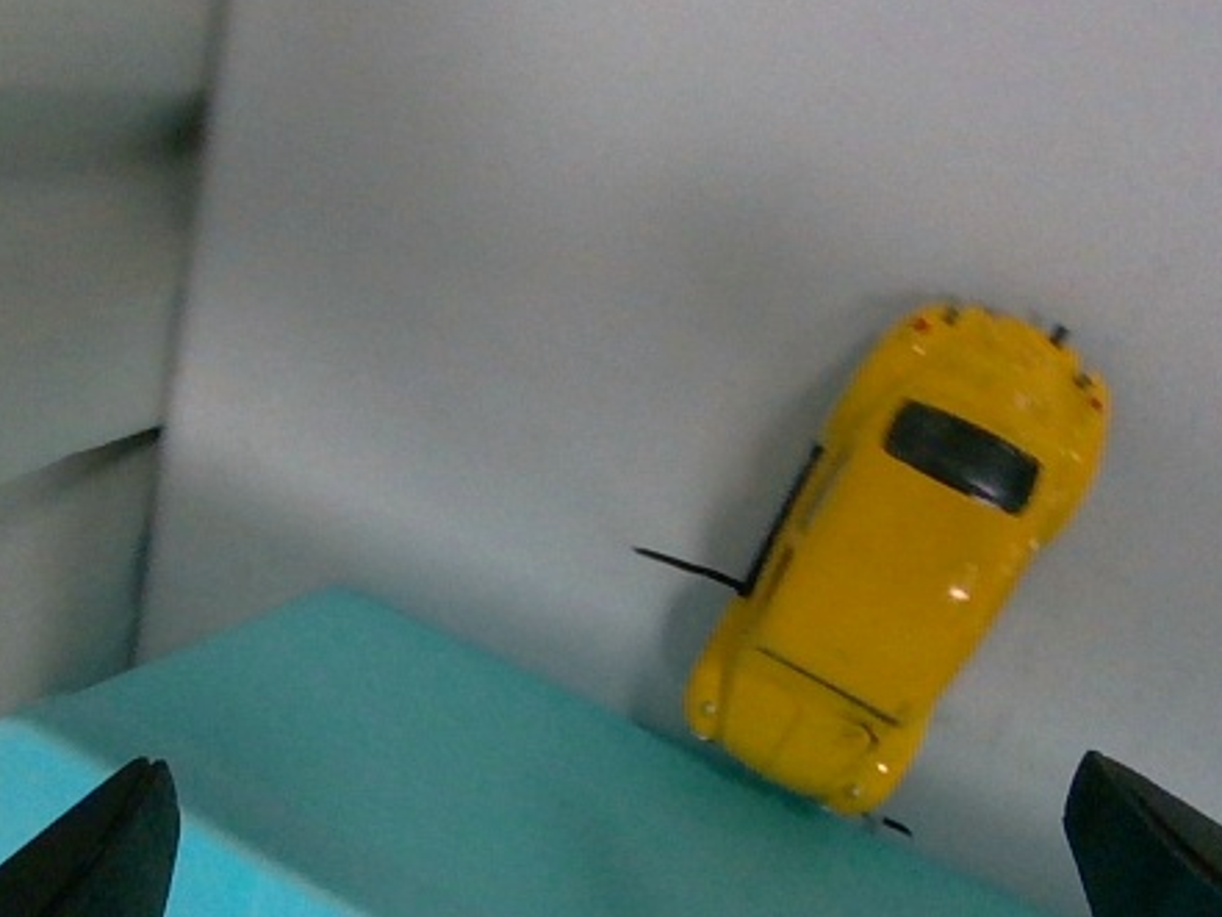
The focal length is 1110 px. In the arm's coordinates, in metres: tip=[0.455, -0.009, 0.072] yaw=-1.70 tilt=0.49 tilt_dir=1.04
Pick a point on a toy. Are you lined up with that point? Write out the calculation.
Toy: at (893, 561)
Spot straight below the gripper: (824, 478)
Gap right in the image ≈ 0.014 m
Gap up in the image ≈ -0.011 m
Image right, in the arm's axes = (cos(yaw), sin(yaw)) = (cos(-1.70), sin(-1.70)) = (-0.129, -0.992)
Image up, in the arm's axes = (-sin(yaw), cos(yaw)) = (0.992, -0.129)
Move = gap right * image right + gap up * image up = 0.014 * (-0.129, -0.992) + (-0.011) * (0.992, -0.129) = (-0.013, -0.012) m
New position = tip + move = (0.455, -0.009) + (-0.013, -0.012) = (0.442, -0.021) m
Length of the move = sqrt((-0.013)^2 + (-0.012)^2) = 0.018 m
Lined up (within 0.02 m)? 0.018 < 0.02, so yes
